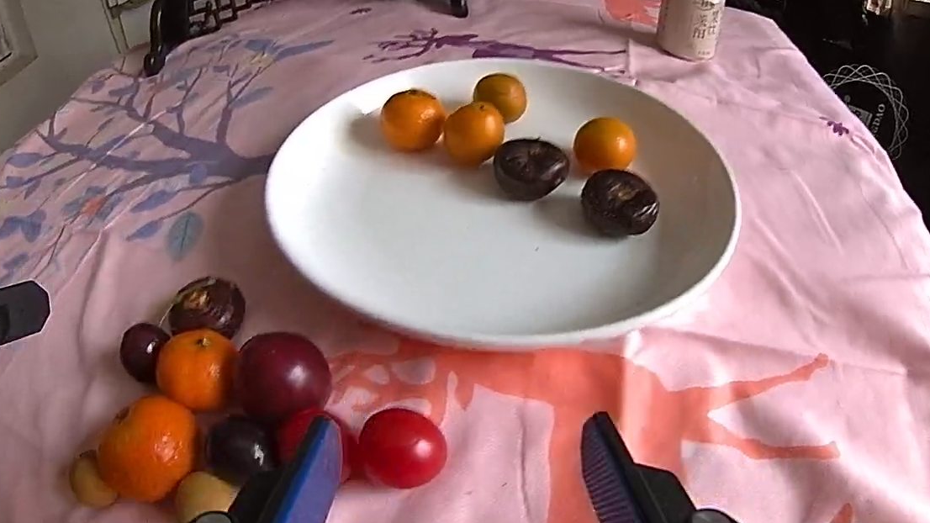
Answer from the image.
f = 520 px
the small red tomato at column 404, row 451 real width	3.1 cm
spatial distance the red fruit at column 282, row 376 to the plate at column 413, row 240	10.8 cm
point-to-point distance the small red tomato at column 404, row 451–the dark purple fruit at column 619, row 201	16.1 cm
